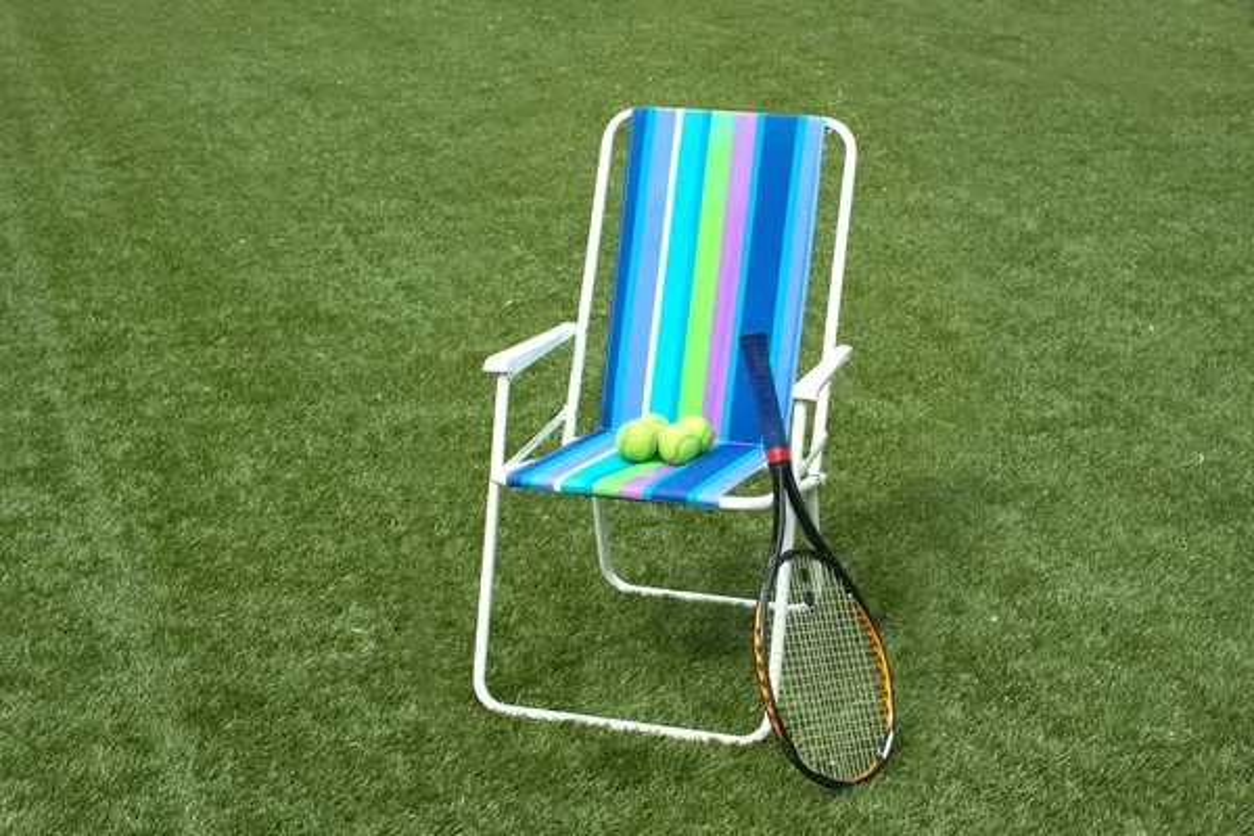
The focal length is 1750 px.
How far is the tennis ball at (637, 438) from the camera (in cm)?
375.8
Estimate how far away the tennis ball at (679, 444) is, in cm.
377.9
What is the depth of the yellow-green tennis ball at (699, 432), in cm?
388.1
